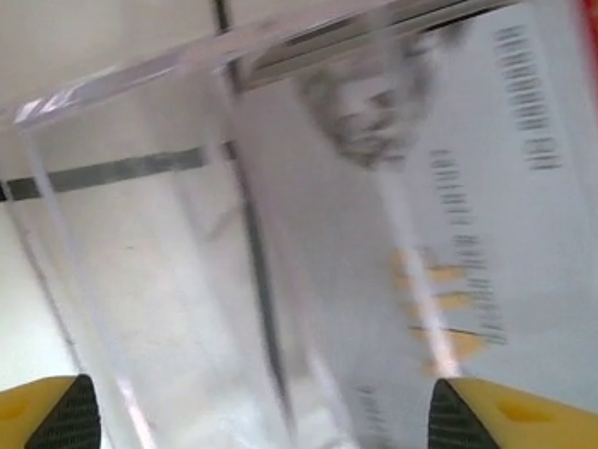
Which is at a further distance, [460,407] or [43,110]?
[43,110]

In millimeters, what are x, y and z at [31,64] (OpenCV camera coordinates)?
(-50, -30, 122)

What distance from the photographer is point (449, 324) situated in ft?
0.435

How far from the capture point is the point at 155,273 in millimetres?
139

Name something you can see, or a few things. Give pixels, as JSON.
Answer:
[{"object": "clear case", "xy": [155, 261]}]

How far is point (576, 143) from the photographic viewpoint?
0.391ft

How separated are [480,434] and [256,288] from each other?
0.271 feet

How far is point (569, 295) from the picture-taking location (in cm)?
12.6

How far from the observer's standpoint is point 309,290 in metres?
0.147

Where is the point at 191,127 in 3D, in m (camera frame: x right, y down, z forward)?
(-0.023, -0.021, 0.143)

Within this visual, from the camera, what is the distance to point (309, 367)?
0.163 metres

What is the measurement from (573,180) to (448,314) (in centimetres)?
3.3

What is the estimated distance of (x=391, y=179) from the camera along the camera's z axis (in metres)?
0.127

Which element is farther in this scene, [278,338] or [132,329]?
[278,338]

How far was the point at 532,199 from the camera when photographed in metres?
0.122

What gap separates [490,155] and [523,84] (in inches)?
0.52

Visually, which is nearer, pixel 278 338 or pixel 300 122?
pixel 300 122
